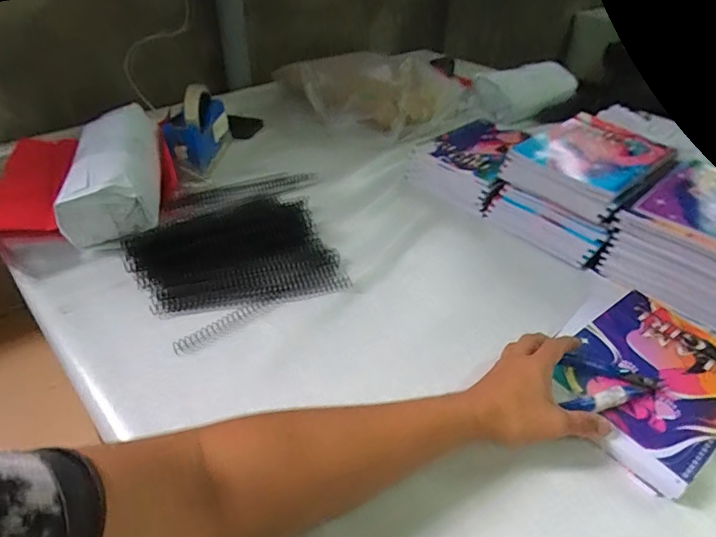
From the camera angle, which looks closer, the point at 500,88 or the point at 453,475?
the point at 453,475

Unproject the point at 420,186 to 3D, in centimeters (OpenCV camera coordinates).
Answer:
(10.1, -13.2, 70.7)

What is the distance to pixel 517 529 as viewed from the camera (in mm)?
337

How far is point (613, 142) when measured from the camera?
62.3 cm

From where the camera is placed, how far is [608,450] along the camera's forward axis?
383mm

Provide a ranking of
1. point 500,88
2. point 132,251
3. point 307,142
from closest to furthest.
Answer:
point 132,251 → point 307,142 → point 500,88

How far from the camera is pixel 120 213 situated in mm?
532

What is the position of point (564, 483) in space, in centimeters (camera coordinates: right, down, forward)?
(17.1, 17.9, 36.6)

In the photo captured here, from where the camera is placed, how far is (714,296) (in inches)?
19.68

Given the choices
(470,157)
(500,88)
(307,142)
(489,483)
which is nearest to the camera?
(489,483)

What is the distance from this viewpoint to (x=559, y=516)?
348mm

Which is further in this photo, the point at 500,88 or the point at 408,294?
the point at 500,88

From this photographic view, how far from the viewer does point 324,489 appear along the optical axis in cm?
29.4

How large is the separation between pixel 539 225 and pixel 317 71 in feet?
1.81

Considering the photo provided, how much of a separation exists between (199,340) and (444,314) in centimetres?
26.9

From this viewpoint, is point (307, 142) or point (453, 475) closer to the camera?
point (453, 475)

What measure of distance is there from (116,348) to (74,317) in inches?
2.94

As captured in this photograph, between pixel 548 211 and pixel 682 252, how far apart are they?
0.511 ft

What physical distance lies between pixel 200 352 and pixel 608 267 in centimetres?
50.9

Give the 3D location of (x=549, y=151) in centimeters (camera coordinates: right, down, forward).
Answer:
(25.7, -15.7, 59.2)

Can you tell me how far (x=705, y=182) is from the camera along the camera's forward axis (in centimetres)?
56.1

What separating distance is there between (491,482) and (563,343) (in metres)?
0.15

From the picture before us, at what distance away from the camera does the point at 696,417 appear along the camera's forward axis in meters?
0.40
